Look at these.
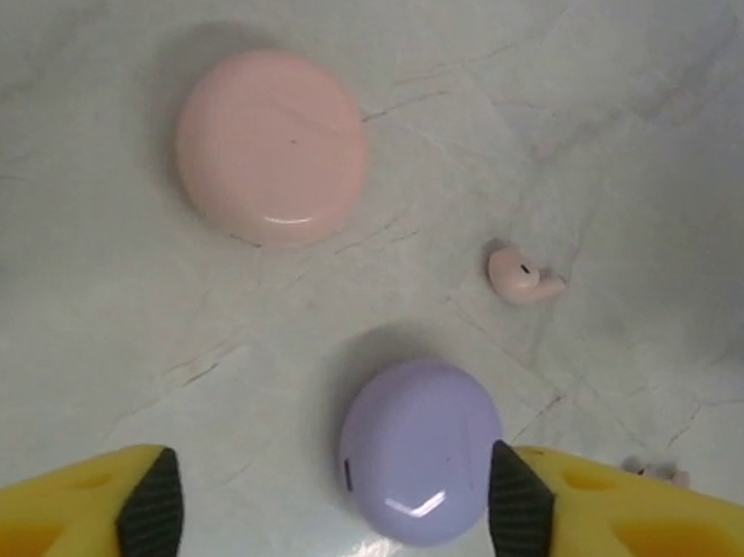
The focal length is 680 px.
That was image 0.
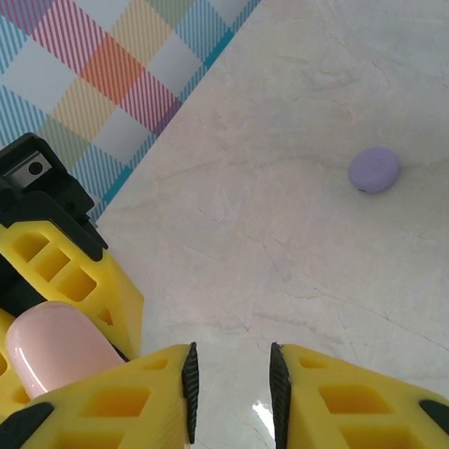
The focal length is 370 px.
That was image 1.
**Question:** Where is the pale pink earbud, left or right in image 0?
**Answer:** Right.

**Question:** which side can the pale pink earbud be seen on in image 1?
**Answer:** Left.

